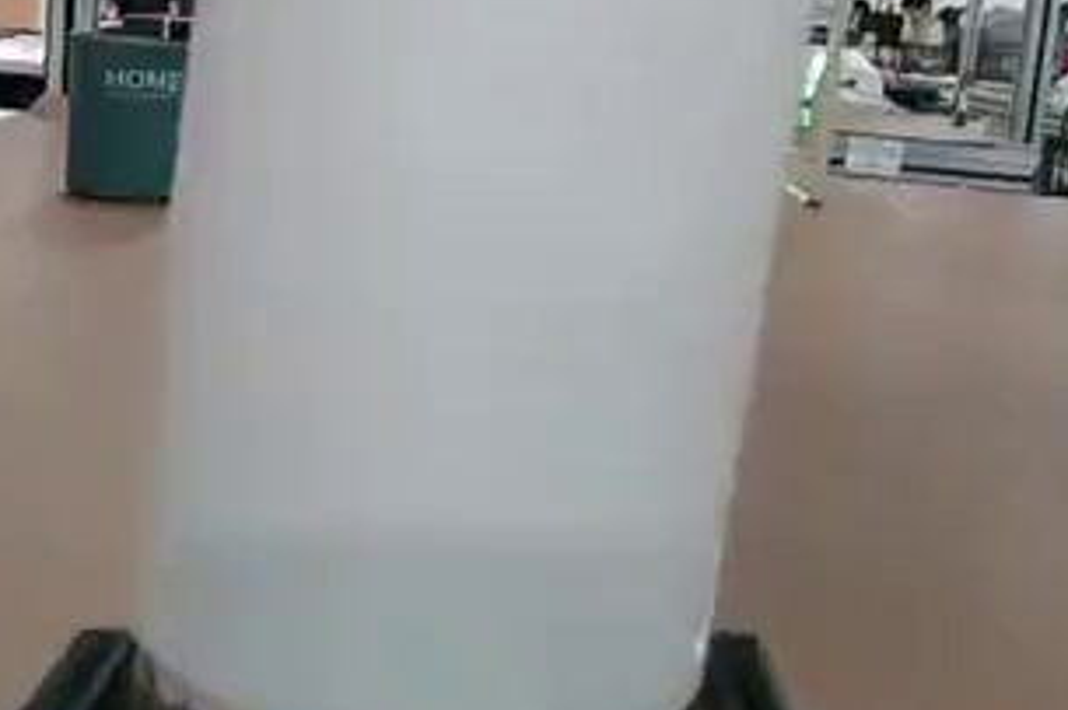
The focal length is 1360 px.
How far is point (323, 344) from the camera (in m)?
0.115
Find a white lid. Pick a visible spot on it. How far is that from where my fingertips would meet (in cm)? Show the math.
Where the fingertips would meet: pixel (424, 683), depth ≈ 15.6 cm
White lid: pixel (491, 50), depth ≈ 11.1 cm
Ahead = object depth − fingertip depth = 11.1 − 15.6 = -4.5 cm
Right of the fingertips ≈ 0.8 cm
Down from the fingertips ≈ -6.6 cm
Straight-line distance = √(ahead² + right² + down²) = √((-4.5)² + 0.8² + (-6.6)²) = 8.0 cm
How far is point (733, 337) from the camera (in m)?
0.126
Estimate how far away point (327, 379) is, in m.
0.115
